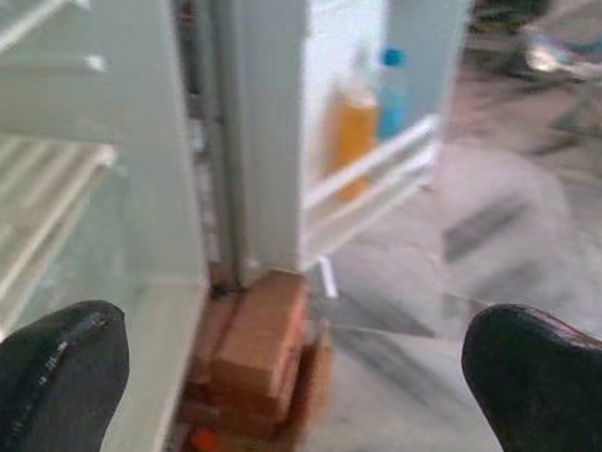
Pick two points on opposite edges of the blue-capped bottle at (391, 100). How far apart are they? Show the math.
Real span ≈ 11.8 cm
Opposite edges: (391, 47), (391, 136)
Span in pixels = 136 − 47 = 89 px
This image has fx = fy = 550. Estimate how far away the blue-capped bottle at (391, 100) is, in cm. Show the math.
Depth = focal length × real span / span in pixels = 550 × 11.8 / 89 = 72.9 cm
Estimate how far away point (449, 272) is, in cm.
115.2
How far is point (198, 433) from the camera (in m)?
0.860
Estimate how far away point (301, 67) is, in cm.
55.8
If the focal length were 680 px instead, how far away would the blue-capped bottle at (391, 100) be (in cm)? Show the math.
Depth = focal length × real span / span in pixels = 680 × 11.8 / 89 = 90.2 cm
